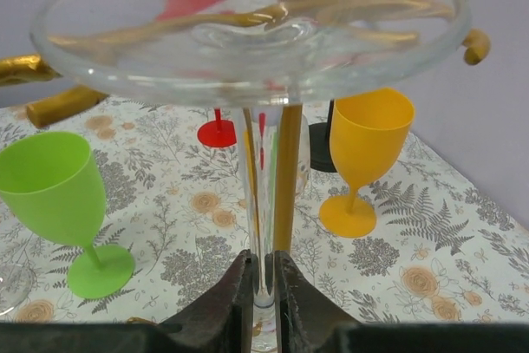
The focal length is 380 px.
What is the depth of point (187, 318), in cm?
8.0
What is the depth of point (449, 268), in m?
0.442
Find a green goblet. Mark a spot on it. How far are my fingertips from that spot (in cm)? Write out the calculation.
Where the fingertips would meet: at (264, 258), depth: about 14.9 cm
Green goblet: at (44, 171), depth: about 35.5 cm
Forward = object depth - fingertip depth = 35.5 - 14.9 = 20.6 cm
Right of the fingertips: about -21.1 cm
Down from the fingertips: about -5.8 cm
Total distance = sqrt(forward^2 + right^2 + down^2) = sqrt(20.6^2 + (-21.1)^2 + (-5.8)^2) = 30.1 cm
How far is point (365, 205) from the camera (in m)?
0.508
